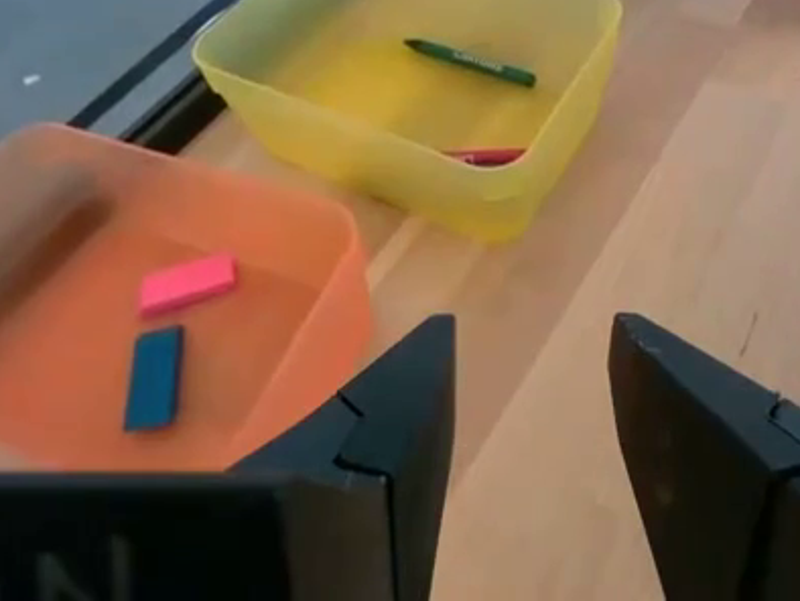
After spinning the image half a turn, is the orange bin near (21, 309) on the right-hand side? yes
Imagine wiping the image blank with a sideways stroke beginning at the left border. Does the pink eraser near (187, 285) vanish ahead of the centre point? yes
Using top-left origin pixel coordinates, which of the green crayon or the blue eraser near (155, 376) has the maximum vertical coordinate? the blue eraser
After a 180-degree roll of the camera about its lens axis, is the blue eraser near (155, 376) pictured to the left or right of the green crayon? right
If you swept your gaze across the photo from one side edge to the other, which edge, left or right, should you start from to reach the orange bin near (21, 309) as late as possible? right
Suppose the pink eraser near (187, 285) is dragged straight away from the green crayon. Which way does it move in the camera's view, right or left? left
